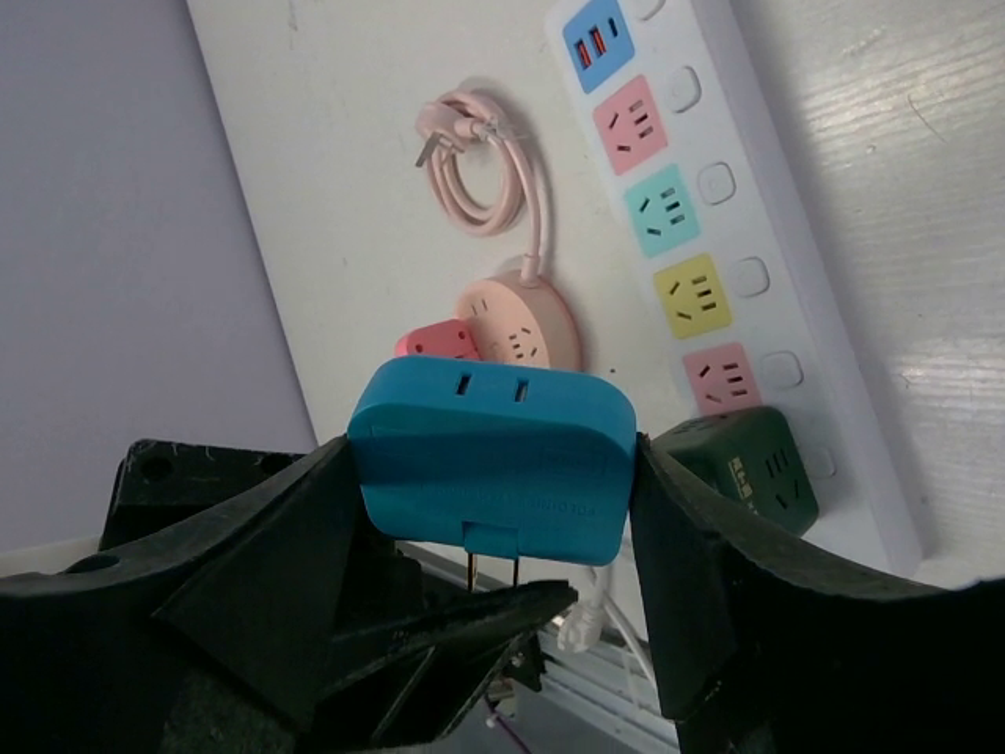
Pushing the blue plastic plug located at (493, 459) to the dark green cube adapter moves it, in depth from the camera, farther
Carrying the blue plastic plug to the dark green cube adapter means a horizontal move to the right in the frame.
